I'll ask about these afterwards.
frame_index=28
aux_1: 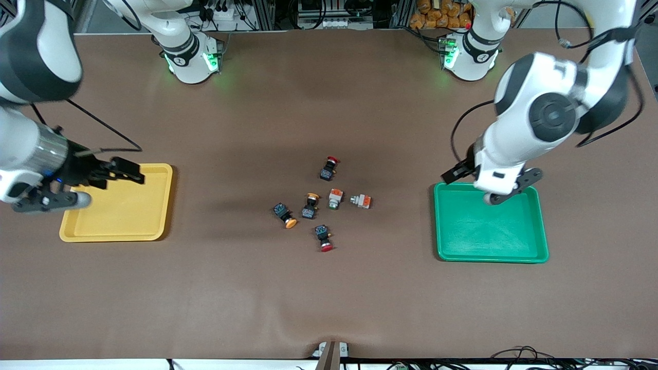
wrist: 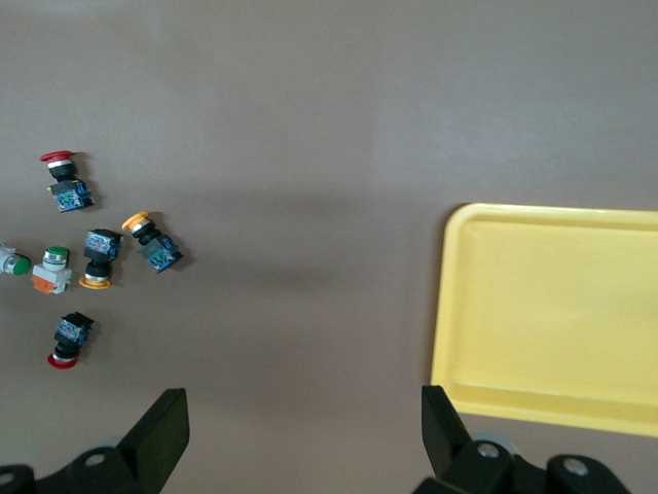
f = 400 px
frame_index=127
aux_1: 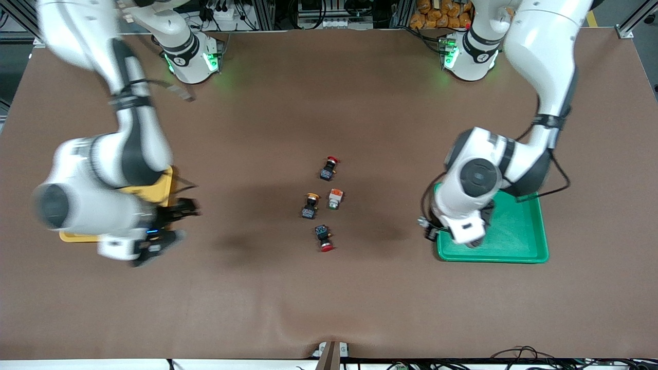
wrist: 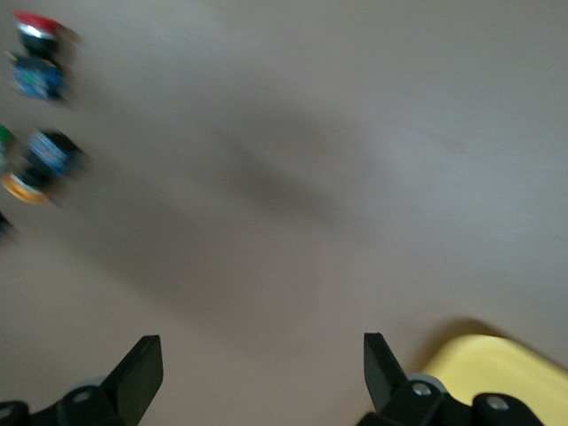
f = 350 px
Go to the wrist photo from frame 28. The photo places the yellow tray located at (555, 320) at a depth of 485 mm.
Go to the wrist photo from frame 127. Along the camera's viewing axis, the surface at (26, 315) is 453 mm out.
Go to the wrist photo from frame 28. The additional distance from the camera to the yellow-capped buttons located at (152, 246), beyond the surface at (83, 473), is 425 mm.
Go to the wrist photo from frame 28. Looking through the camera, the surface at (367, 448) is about 560 mm away.
